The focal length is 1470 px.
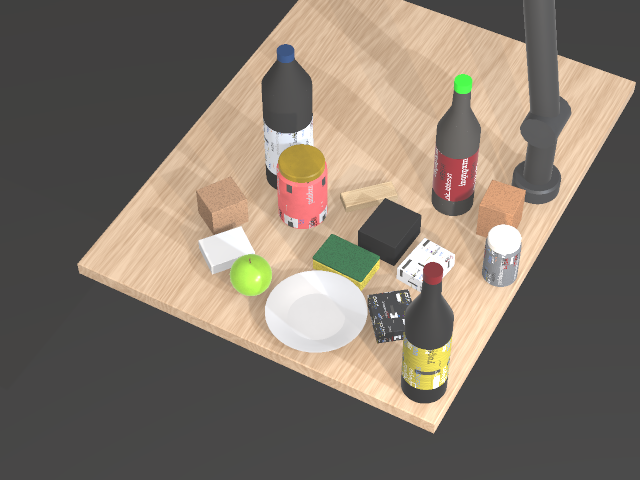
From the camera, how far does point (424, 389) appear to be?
235.1 cm

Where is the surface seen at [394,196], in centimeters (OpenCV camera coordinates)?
(13.5, -7.9, 265.1)

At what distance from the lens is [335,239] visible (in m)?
2.565

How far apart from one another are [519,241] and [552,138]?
0.195 metres

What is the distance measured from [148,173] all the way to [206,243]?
4.563ft

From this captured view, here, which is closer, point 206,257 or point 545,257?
point 206,257

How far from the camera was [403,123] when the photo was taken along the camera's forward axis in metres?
2.788

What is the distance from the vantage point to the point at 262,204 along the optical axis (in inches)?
104.75

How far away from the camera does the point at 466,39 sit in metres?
2.937

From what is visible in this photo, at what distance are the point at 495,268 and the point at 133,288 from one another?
0.624 metres

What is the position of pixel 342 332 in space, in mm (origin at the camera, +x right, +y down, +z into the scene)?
(38, 156, 2466)

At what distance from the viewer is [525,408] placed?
3439 mm

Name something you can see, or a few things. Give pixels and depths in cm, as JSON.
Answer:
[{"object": "sponge", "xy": [346, 260], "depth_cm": 253.5}]

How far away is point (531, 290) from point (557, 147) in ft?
3.179

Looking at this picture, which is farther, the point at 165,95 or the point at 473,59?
the point at 165,95

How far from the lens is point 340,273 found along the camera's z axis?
8.287ft

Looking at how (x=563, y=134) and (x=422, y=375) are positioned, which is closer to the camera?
(x=422, y=375)

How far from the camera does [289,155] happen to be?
2.549 metres
